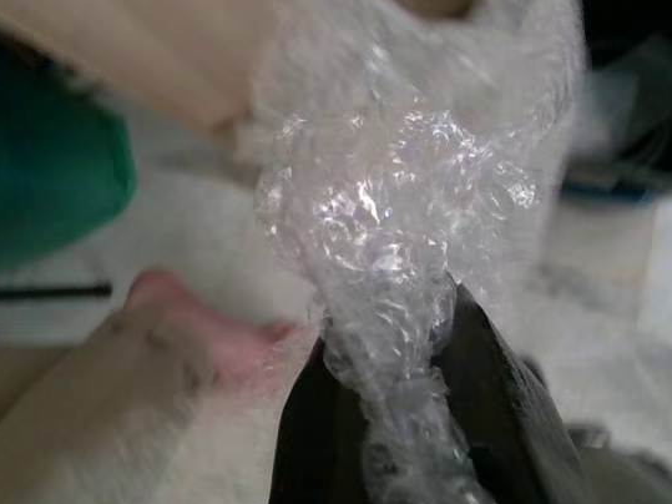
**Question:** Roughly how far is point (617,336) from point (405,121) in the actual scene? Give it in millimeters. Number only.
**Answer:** 590

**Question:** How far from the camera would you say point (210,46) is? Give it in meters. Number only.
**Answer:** 0.505

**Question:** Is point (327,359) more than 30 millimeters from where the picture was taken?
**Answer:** yes

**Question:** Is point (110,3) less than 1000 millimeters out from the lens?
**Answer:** yes

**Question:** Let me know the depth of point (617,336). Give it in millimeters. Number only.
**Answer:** 575

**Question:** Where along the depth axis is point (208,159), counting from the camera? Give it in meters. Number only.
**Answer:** 0.855

